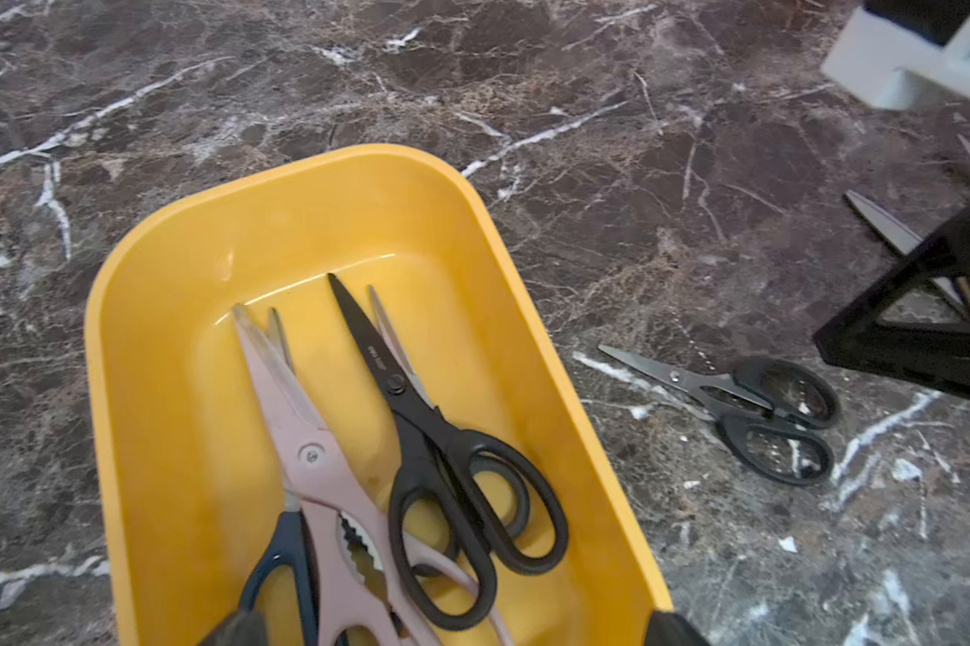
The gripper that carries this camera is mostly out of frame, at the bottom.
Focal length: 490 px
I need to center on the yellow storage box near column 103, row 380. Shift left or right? left
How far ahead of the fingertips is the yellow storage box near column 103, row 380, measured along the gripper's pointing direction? ~0.091 m
